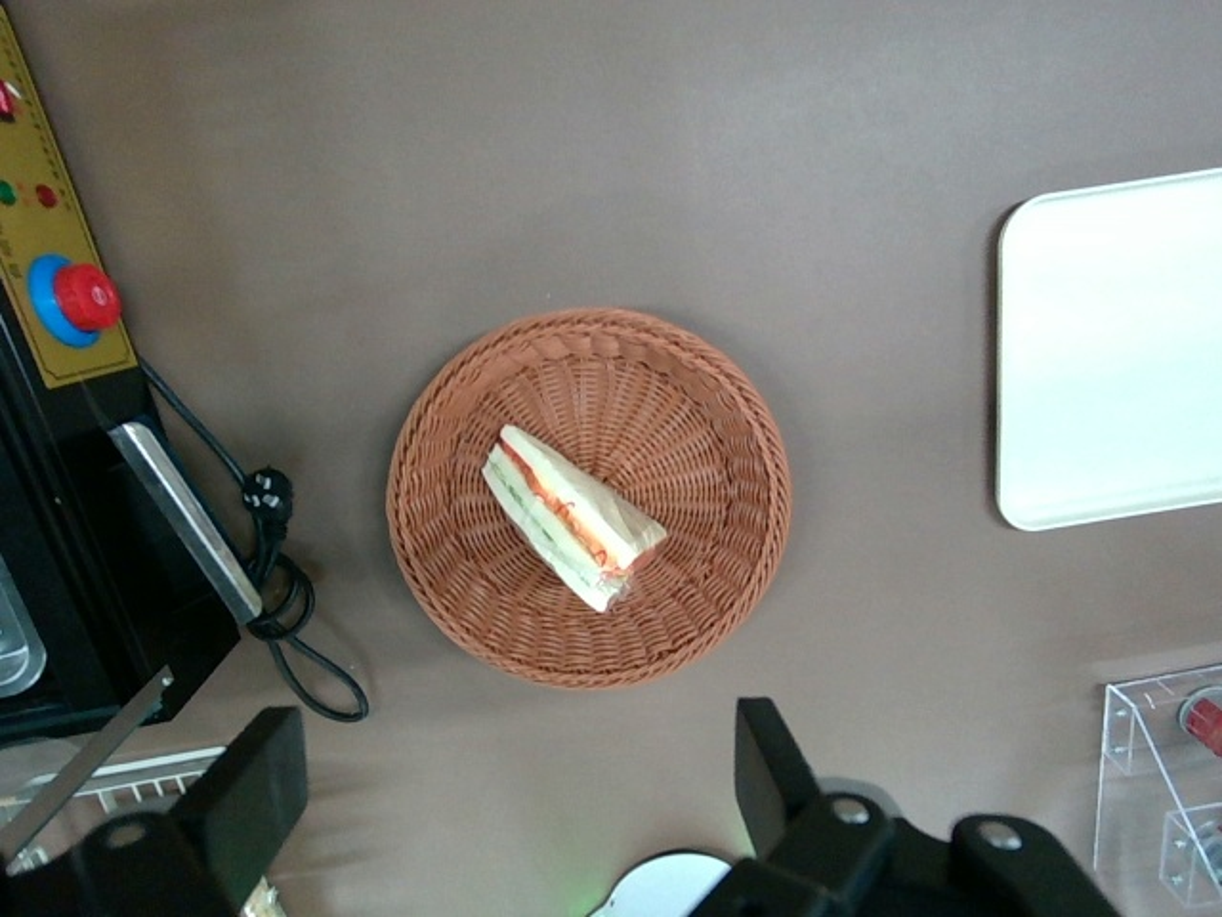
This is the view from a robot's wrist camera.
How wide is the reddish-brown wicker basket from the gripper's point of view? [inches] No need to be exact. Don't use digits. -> twelve inches
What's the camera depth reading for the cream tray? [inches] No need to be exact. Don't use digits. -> twenty-three inches
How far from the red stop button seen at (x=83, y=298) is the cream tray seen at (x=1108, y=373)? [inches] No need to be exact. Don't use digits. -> twenty-nine inches
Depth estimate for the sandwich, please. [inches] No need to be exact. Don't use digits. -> twenty inches
